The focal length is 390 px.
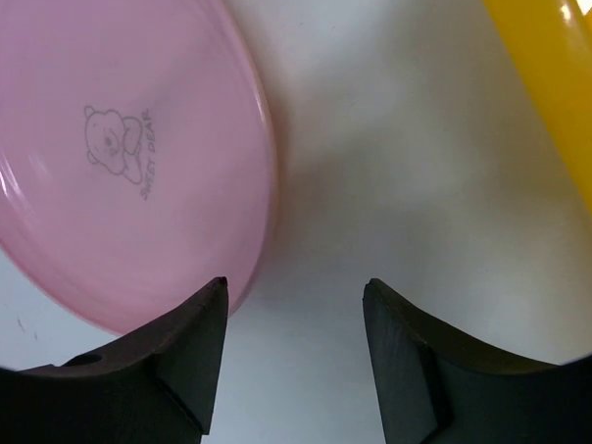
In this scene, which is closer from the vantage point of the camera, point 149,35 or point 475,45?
point 475,45

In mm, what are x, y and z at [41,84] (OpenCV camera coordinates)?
(-125, -68, 192)

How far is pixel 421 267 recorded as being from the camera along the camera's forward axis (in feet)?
0.51

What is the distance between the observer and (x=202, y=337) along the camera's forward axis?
10.6cm

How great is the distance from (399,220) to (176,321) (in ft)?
0.30

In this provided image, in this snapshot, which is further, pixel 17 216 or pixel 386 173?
pixel 17 216

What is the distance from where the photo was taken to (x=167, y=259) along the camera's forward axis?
8.01 inches

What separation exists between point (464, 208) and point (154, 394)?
0.12 m

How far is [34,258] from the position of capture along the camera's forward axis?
228mm

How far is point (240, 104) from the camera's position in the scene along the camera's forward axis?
15.3 centimetres

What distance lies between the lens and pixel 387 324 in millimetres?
107

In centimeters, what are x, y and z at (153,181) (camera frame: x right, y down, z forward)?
(-6.9, -1.9, 18.9)

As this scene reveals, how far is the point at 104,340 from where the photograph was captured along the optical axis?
0.27m

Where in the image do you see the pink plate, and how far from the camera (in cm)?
(121, 157), 19.1 cm

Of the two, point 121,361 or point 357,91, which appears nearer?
point 121,361

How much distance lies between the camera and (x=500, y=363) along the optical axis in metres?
0.07

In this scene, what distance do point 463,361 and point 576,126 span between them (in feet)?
0.28

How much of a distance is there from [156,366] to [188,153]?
0.12m
